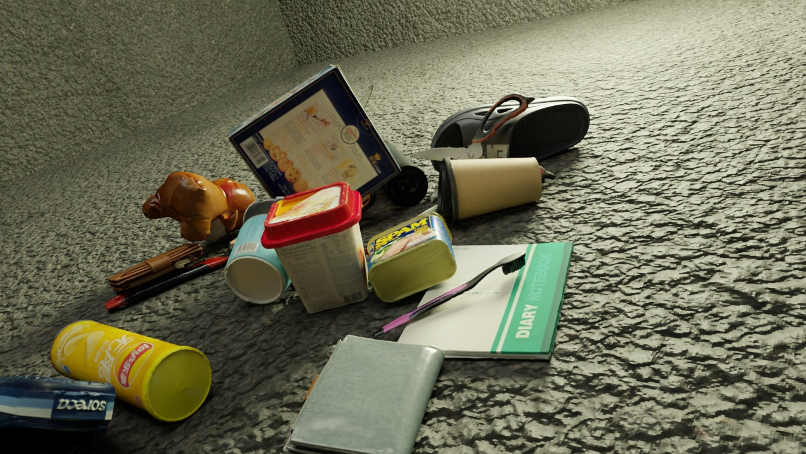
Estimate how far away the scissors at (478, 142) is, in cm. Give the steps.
Edges: (416, 152), (554, 178)
Real span parallel to the image plane ~ 21.2 cm
Span in pixels = sqrt((554 - 416)**2 + (178 - 152)**2) = 140 px
Focal length ~ 580 px
Depth = focal length * real span / span in pixels = 580 * 21.2 / 140 = 87.8 cm
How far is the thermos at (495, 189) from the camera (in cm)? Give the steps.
Edges: (437, 191), (542, 190)
Real span parallel to the image plane ~ 14.4 cm
Span in pixels = sqrt((542 - 437)**2 + (191 - 190)**2) = 105 px
Depth = focal length * real span / span in pixels = 580 * 14.4 / 105 = 79.5 cm
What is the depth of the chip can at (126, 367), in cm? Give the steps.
Edges: (50, 350), (209, 392)
Real span parallel to the image plane ~ 17.5 cm
Span in pixels = sqrt((209 - 50)**2 + (392 - 350)**2) = 164 px
Depth = focal length * real span / span in pixels = 580 * 17.5 / 164 = 61.9 cm
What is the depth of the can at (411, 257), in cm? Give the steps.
Edges: (367, 278), (451, 240)
Real span parallel to the image plane ~ 10.7 cm
Span in pixels = sqrt((451 - 367)**2 + (278 - 240)**2) = 92 px
Depth = focal length * real span / span in pixels = 580 * 10.7 / 92 = 67.5 cm
